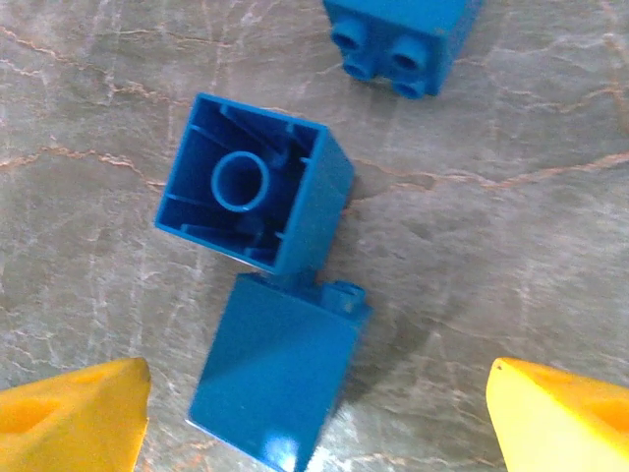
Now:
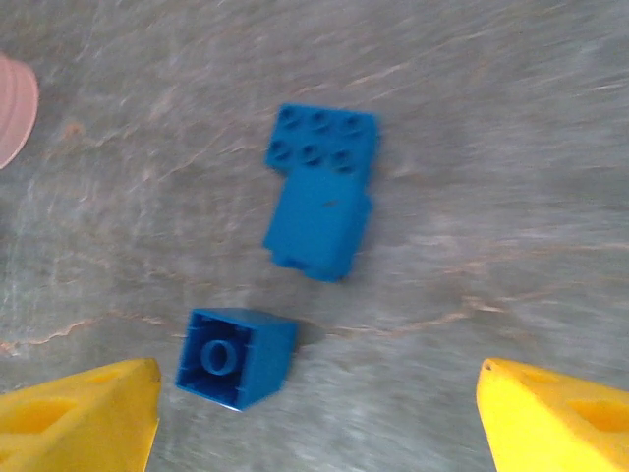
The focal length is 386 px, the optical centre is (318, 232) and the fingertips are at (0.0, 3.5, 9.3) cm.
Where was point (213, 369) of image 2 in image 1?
[234, 203]
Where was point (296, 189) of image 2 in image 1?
out of view
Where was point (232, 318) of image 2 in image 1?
[273, 112]
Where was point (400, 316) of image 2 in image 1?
[521, 157]
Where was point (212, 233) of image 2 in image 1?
[218, 29]
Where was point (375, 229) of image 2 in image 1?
[495, 23]
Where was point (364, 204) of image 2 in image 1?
out of view
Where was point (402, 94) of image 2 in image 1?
out of view
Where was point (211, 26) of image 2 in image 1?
out of view
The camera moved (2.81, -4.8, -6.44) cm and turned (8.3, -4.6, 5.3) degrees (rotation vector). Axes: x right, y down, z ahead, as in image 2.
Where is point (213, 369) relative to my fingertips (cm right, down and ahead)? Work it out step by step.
In image 1: (234, 203)
Lens distortion: small
Corrected for the turn = (234, 203) rotated by (-8.3, 4.6, -5.3) degrees = (266, 265)
Disparity in y = 265 - 369 = -104 px
Pixels from centre = 265 - 232 = 33 px
Depth = (focal length · move down - pixels from centre · move ahead) / disparity = (386 · (-4.8) - 33 · (-6.44)) / (-104) = (-1852.8 - (-212.52)) / (-104) = -1640.28 / (-104) = 15.8 cm
Right of the camera = (x - centre x) · depth / focal length = (213 - 318) · 15.8 / 386 = -4.3 cm
Down from the camera = (y - centre y) · depth / focal length = (369 - 232) · 15.8 / 386 = 5.6 cm
Offset = (right, down, depth) - fingertips = (-4.3, 5.6, 15.8) - (0.0, 3.5, 9.3) = (-4.3, 2.1, 6.5) cm
Between the fingers? no
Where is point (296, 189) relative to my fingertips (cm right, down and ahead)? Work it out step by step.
In image 1: out of view, so can't triangulate
Estimated depth ≈ 16.1 cm
Right of the camera = (x - centre x) · depth / focal length = (296 - 318) · 16.1 / 386 = -0.9 cm
Down from the camera = (y - centre y) · depth / focal length = (189 - 232) · 16.1 / 386 = -1.8 cm
Offset = (right, down, depth) - fingertips = (-0.9, -1.8, 16.1) - (0.0, 3.5, 9.3) = (-0.9, -5.3, 6.8) cm
Between the fingers? no
